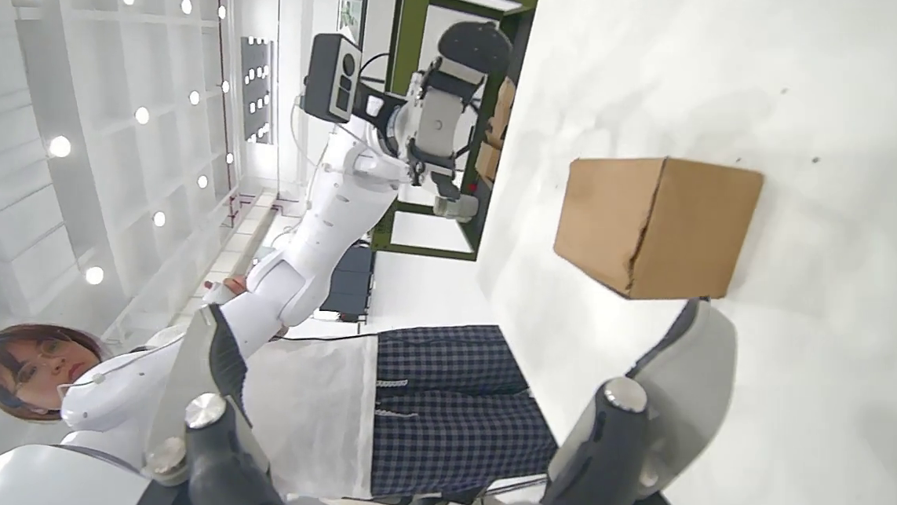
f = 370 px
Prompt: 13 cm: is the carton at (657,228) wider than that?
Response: no

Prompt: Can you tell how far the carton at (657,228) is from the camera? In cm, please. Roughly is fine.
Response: Roughly 22 cm from the viewpoint.

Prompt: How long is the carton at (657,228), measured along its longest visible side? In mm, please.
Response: 125 mm, roughly.

